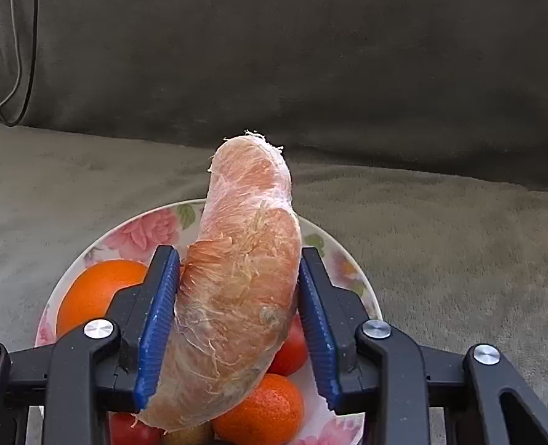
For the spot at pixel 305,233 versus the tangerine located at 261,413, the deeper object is the spot at pixel 305,233.
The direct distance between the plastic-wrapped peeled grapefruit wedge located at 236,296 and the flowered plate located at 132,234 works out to 5 inches.
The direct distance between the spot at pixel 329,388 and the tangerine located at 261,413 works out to 3 inches.
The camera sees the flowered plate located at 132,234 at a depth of 9 inches.
